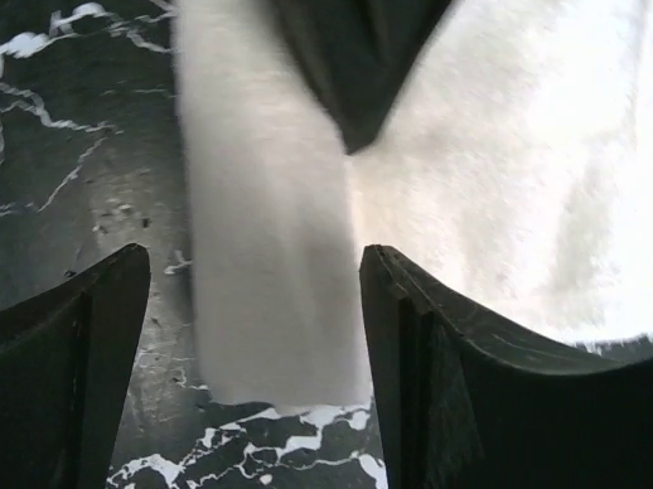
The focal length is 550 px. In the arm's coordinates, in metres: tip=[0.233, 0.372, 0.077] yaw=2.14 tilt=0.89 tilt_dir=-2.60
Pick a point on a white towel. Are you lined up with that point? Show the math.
White towel: at (512, 180)
Where the gripper would land if lowered vertically: (253, 245)
Offset right in the picture ≈ 0.094 m
Offset up in the picture ≈ 0.021 m
Picture right, in the arm's axes = (cos(yaw), sin(yaw)) = (cos(2.14), sin(2.14)) = (-0.539, 0.842)
Picture up, in the arm's axes = (-sin(yaw), cos(yaw)) = (-0.842, -0.539)
Move = offset right × picture right + offset up × picture up = 0.094 × (-0.539, 0.842) + 0.021 × (-0.842, -0.539) = (-0.068, 0.068) m
New position = tip + move = (0.233, 0.372) + (-0.068, 0.068) = (0.165, 0.440) m
Distance to move = √((-0.068)² + 0.068²) = 0.096 m
Lined up (within 0.02 m)? 0.096 ≥ 0.02, so no
